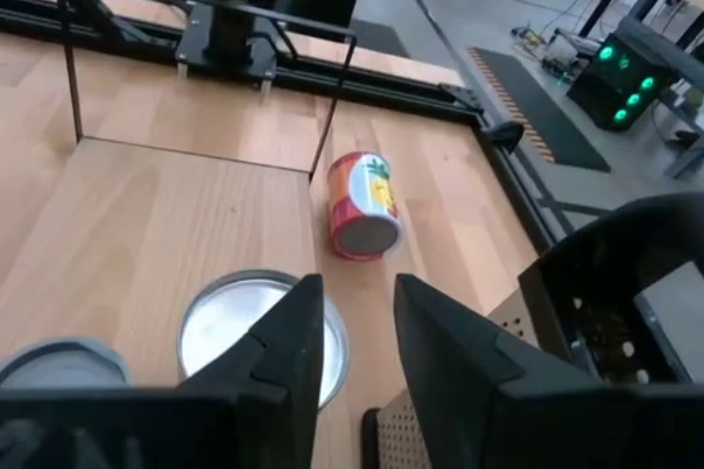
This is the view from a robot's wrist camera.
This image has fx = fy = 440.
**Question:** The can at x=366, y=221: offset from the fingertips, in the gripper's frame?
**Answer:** Shift 2.6 centimeters to the right, 7.5 centimeters down and 25.8 centimeters forward.

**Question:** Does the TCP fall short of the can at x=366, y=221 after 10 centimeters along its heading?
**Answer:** Yes.

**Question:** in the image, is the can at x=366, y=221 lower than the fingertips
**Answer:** No.

